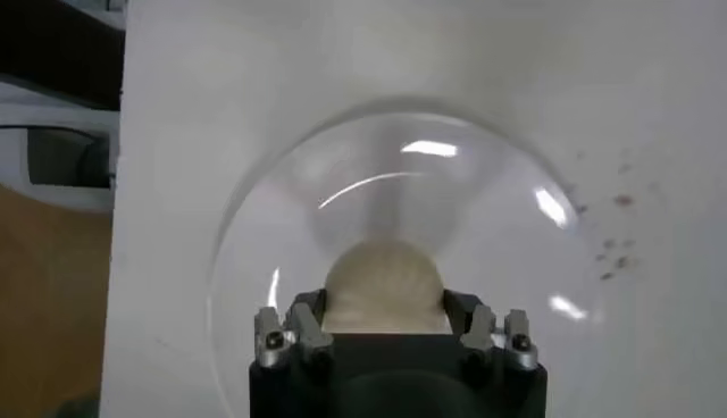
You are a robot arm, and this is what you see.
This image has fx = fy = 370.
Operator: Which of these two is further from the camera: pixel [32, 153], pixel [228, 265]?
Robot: pixel [32, 153]
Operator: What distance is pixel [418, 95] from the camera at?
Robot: 13.1 in
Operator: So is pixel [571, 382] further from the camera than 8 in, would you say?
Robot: yes
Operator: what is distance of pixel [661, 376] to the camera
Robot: 13.5 in
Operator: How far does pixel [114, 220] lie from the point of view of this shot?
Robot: 12.4 in
